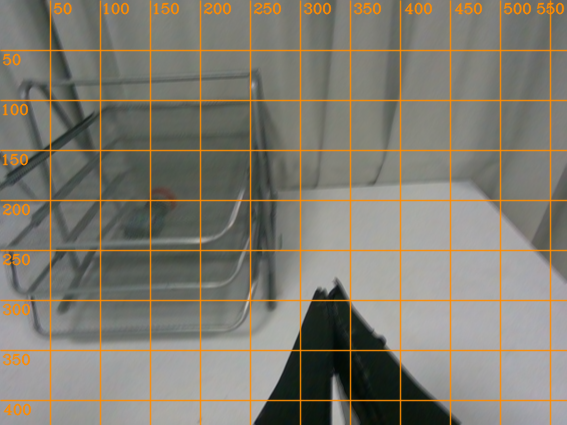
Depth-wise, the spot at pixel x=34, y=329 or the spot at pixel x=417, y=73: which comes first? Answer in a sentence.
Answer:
Between the spot at pixel x=34, y=329 and the spot at pixel x=417, y=73, the one more in the foreground is the spot at pixel x=34, y=329.
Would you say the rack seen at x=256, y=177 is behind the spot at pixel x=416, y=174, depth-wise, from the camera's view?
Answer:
No.
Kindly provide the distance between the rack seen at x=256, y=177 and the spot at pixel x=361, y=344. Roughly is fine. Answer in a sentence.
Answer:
distance from the rack seen at x=256, y=177 to the spot at pixel x=361, y=344 is roughly 37 centimetres
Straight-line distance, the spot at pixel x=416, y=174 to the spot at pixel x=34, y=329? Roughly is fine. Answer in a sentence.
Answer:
Measured point to point, the spot at pixel x=416, y=174 and the spot at pixel x=34, y=329 are 64 centimetres apart.
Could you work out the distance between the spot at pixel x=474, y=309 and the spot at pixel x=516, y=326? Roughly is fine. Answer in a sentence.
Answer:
Measured in 3D, the distance from the spot at pixel x=474, y=309 to the spot at pixel x=516, y=326 is 5 centimetres.
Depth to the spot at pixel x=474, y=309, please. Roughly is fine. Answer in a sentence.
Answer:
Seen from the camera, the spot at pixel x=474, y=309 lies at a depth of 44 centimetres.
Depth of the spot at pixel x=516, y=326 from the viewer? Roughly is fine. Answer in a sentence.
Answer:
By my estimate, the spot at pixel x=516, y=326 is 42 centimetres from the camera.
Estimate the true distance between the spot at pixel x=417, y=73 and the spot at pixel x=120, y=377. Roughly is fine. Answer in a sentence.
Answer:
In the real scene, the spot at pixel x=417, y=73 and the spot at pixel x=120, y=377 are separated by 58 centimetres, point to point.
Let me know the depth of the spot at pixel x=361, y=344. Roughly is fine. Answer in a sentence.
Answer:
The distance between the lens and the spot at pixel x=361, y=344 is 7 centimetres.
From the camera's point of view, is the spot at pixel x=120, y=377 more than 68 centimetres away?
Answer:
No.
